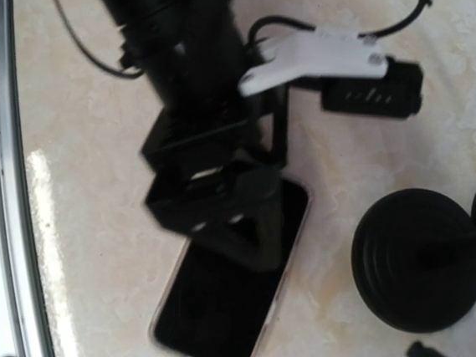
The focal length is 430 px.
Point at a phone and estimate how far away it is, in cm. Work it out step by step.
Pixel: (217, 308)
Edge pixels: (189, 245), (279, 289)
Size in pixels = sqrt((279 - 189)**2 + (289 - 245)**2) = 100 px
Physical size ~ 7.2 cm
Distance = focal length * physical size / size in pixels = 430 * 7.2 / 100 = 31.0 cm
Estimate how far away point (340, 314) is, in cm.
29.5
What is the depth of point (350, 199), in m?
0.325
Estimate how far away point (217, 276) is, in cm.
29.8
